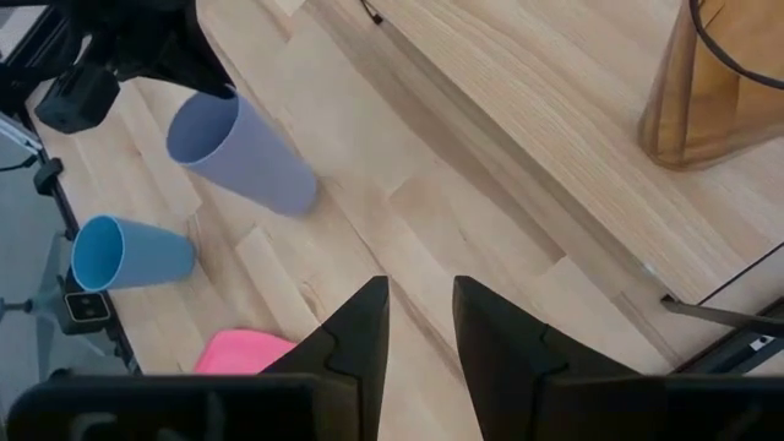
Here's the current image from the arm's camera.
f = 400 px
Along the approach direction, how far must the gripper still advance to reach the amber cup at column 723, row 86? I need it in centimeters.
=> 7.3 centimetres.
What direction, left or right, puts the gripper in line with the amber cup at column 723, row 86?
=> Right.
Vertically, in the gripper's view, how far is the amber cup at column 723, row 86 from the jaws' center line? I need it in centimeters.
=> Up: 5.2 centimetres.
